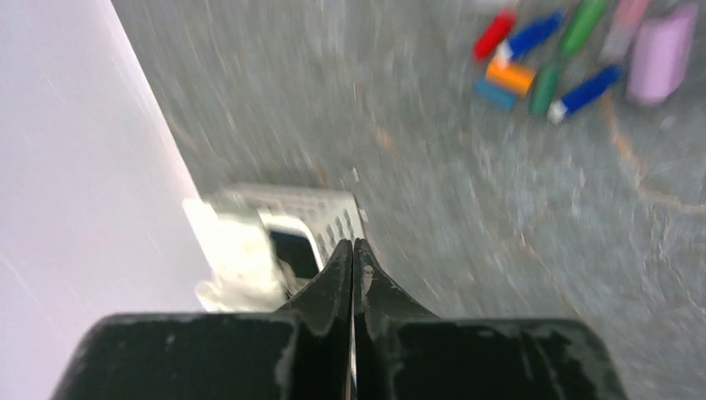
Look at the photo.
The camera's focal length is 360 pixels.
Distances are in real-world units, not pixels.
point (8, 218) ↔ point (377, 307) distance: 53.1 centimetres
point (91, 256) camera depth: 48.2 centimetres
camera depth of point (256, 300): 39.6 centimetres
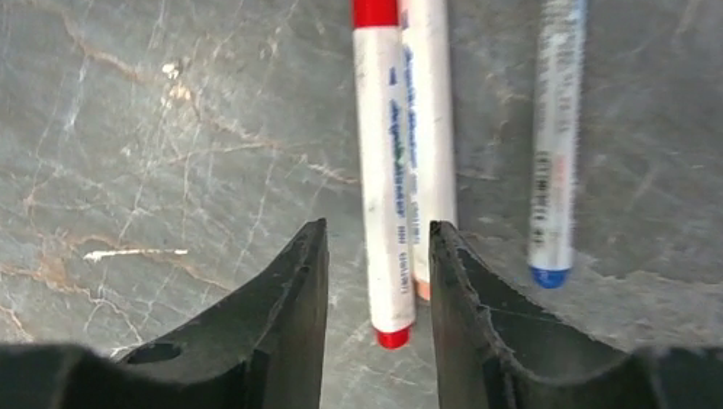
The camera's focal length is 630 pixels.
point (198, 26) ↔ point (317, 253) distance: 9.0 centimetres
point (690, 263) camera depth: 18.0 centimetres
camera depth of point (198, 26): 18.0 centimetres
